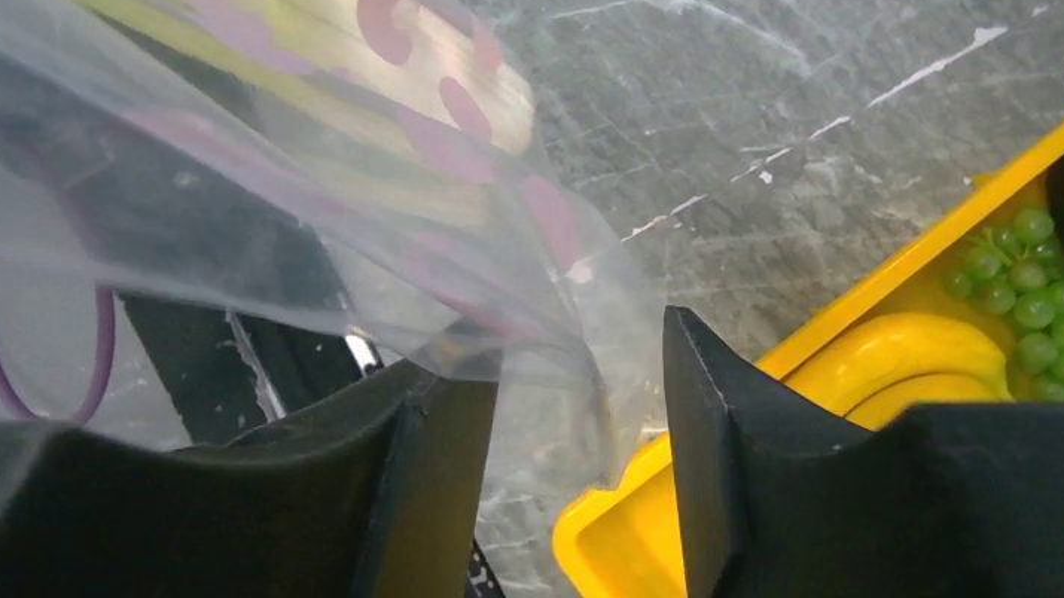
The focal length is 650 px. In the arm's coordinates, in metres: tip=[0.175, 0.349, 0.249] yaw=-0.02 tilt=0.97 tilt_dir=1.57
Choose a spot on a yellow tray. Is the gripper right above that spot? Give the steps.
Yellow tray: at (616, 534)
Going straight down, the gripper lands at: (613, 308)
Error right in the image ~ 0.003 m
Error up in the image ~ -0.128 m
Image right, in the arm's axes = (cos(yaw), sin(yaw)) = (cos(-0.02), sin(-0.02)) = (1.000, -0.020)
Image up, in the arm's axes = (-sin(yaw), cos(yaw)) = (0.020, 1.000)
Move = error right * image right + error up * image up = 0.003 * (1.000, -0.020) + (-0.128) * (0.020, 1.000) = (0.000, -0.128) m
New position = tip + move = (0.175, 0.349) + (0.000, -0.128) = (0.175, 0.221) m
Distance to move = sqrt(0.000**2 + (-0.128)**2) = 0.128 m
Lined up (within 0.02 m)? 0.128 >= 0.02, so no
